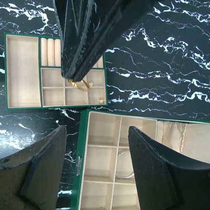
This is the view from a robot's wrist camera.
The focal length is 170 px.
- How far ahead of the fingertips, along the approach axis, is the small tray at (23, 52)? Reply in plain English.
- Only counting the approach direction, the small tray at (23, 52) is forward of the fingertip plane by 24.3 centimetres.
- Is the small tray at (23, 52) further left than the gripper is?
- Yes
